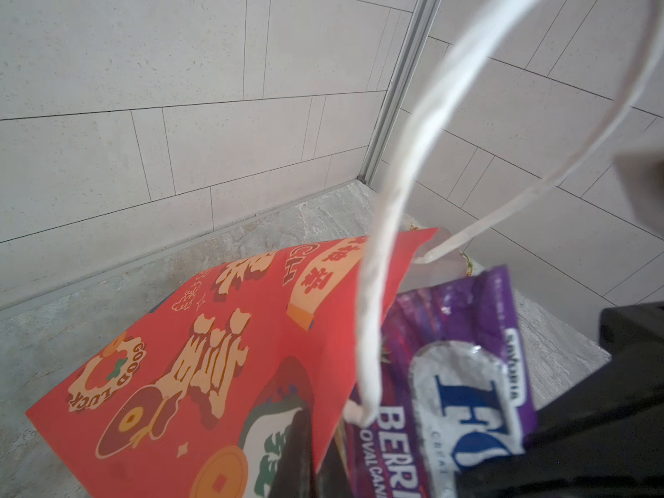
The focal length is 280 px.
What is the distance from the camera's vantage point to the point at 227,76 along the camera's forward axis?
39.5cm

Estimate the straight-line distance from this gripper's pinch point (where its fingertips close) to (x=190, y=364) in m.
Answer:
0.091

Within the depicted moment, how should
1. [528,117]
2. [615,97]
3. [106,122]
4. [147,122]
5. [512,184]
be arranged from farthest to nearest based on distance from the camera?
1. [512,184]
2. [528,117]
3. [615,97]
4. [147,122]
5. [106,122]

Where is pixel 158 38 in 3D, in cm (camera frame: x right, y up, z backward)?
(-20.2, 22.8, -31.3)

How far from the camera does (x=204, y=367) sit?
0.464 feet

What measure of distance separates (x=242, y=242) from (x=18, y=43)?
1.029ft

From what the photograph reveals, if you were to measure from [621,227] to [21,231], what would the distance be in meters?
0.937

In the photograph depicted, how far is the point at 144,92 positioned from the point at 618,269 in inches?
33.30

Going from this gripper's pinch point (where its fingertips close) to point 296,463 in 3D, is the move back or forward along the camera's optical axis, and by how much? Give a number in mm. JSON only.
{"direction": "back", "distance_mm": 25}

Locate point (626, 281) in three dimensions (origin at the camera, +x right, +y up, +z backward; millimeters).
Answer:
(560, -60, -579)

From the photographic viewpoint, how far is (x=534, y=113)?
0.583 m

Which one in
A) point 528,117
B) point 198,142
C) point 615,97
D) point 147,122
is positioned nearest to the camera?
point 147,122

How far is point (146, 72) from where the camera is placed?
0.321m

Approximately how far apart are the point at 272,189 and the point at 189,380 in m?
0.481

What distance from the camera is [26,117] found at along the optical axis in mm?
265

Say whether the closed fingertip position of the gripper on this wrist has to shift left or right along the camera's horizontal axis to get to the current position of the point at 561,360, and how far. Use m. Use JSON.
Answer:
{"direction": "right", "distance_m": 0.406}

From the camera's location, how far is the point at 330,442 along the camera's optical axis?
0.254 ft

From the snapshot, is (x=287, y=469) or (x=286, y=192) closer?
(x=287, y=469)

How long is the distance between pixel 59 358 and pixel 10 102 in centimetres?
25.1

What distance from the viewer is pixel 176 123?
375mm

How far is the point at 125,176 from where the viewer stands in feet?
1.187

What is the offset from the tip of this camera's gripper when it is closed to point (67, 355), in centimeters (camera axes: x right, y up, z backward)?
(-28.8, -5.7, -19.0)

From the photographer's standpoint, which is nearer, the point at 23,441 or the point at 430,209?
the point at 23,441

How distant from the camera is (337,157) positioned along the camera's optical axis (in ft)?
2.271

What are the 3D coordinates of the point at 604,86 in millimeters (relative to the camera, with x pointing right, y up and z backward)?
(454, 254, -515)

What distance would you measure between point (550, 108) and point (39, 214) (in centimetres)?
83.1

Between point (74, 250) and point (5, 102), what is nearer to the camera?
point (5, 102)
